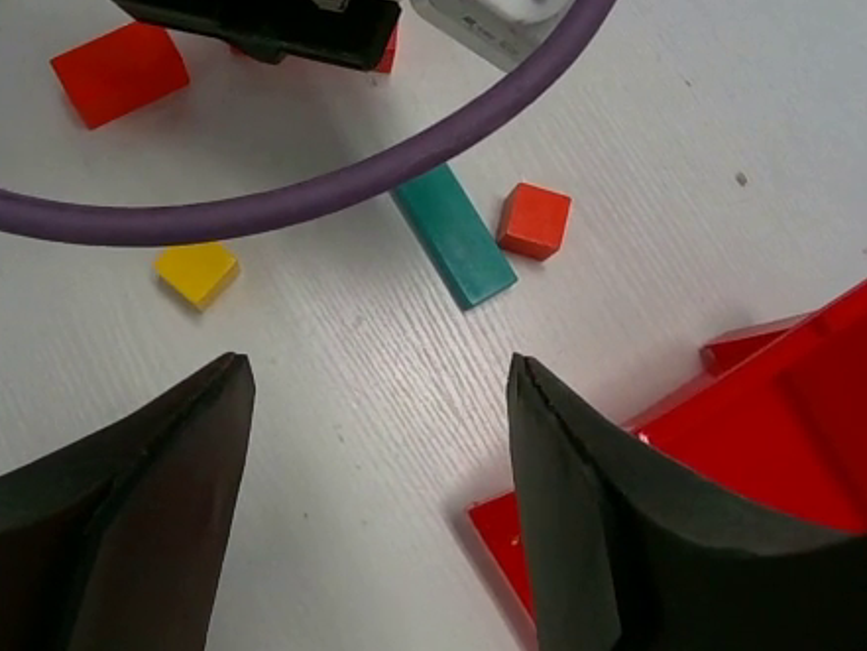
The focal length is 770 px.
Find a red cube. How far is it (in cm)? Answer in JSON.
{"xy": [531, 221], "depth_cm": 33.5}
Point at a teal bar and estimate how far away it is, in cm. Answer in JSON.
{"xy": [455, 238], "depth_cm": 34.1}
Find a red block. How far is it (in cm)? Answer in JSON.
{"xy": [120, 75], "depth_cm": 32.4}
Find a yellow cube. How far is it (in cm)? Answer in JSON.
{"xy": [195, 270], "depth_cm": 31.3}
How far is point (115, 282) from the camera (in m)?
0.331
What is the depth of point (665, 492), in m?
0.084
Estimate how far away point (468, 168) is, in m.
0.362
